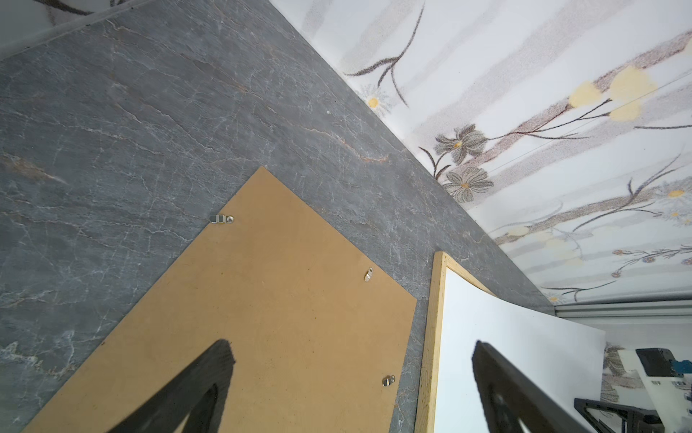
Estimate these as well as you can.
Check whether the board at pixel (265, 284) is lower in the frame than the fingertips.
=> No.
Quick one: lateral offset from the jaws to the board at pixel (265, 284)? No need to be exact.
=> Measured left/right from the fingertips, the board at pixel (265, 284) sits 93 millimeters left.
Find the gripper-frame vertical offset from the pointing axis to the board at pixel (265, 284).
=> The gripper's vertical error to the board at pixel (265, 284), expressed in its own frame, is 93 millimeters down.
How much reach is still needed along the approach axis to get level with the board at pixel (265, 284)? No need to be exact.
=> Along the gripper's pointing direction, the board at pixel (265, 284) lies ahead of the fingertips by 141 millimeters.
